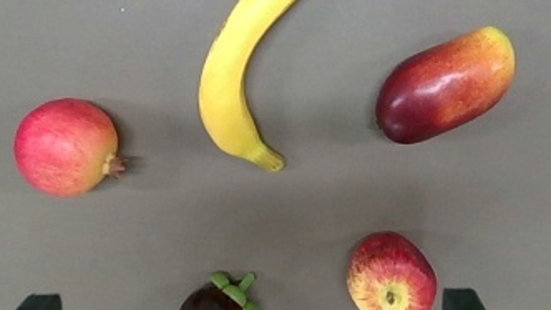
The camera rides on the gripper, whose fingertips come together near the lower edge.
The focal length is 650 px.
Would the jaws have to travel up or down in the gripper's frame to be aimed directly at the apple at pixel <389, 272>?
down
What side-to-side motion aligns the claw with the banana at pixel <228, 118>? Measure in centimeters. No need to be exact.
left: 5 centimeters
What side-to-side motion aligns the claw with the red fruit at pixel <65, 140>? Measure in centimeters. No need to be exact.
left: 17 centimeters
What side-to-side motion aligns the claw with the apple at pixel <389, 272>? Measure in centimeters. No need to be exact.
right: 8 centimeters
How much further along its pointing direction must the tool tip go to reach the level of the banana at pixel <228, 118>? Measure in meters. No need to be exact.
about 0.35 meters
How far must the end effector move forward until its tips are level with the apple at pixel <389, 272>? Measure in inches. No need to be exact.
about 13 inches
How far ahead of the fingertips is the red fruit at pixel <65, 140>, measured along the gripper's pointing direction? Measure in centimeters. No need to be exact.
about 32 centimeters
